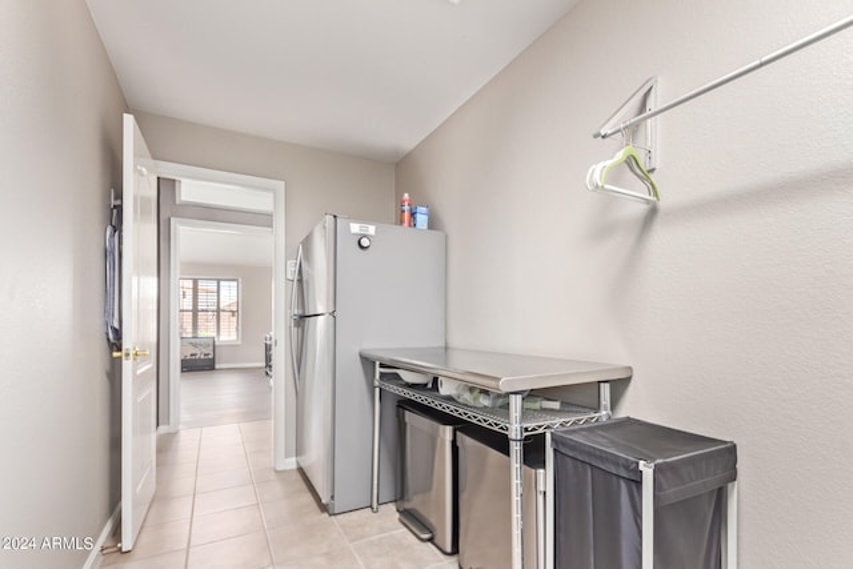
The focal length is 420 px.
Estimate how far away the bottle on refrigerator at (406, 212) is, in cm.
281.1
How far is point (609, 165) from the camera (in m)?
1.349
